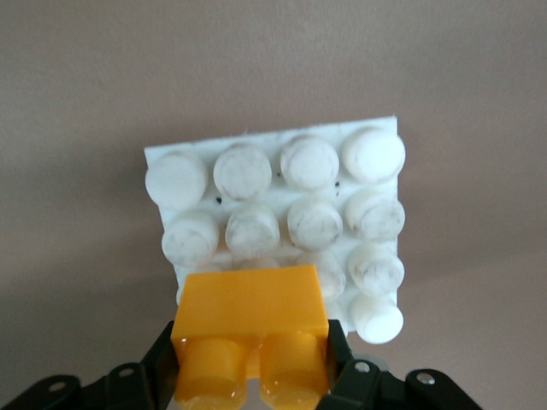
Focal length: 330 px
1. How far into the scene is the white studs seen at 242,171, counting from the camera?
The white studs seen at 242,171 sits about 14.5 centimetres away.
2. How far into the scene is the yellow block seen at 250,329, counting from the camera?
The yellow block seen at 250,329 sits about 13.0 centimetres away.
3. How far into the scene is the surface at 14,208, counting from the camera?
The surface at 14,208 sits about 17.0 centimetres away.
